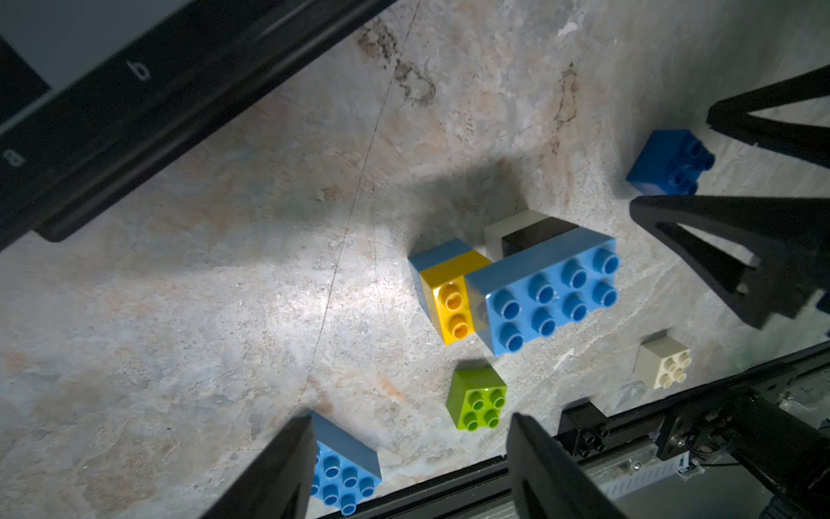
Query: Would the blue lego brick located at (537,290) have to move leftward in the image to sit directly above or below the small light blue brick located at (347,469)?
Result: Yes.
Query: To move the view from the small light blue brick located at (347,469) over to the blue lego brick located at (537,290), should the frame pan right or left?
Result: Right.
